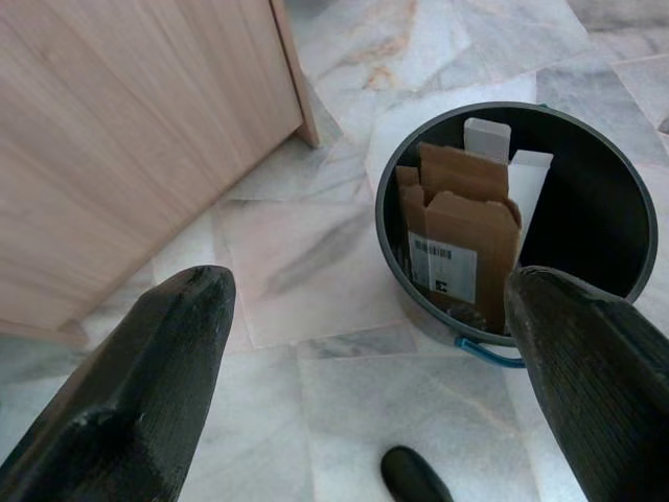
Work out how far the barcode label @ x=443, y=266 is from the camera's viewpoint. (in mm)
Approximately 562 millimetres.
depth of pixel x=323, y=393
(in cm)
Approximately 69.2 centimetres.
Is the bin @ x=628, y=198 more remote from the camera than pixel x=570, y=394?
Yep.
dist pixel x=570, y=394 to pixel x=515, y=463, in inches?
Approximately 25.8 inches.
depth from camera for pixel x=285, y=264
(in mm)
Approximately 784 millimetres.
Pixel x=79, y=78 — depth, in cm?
Approximately 44.5 centimetres.
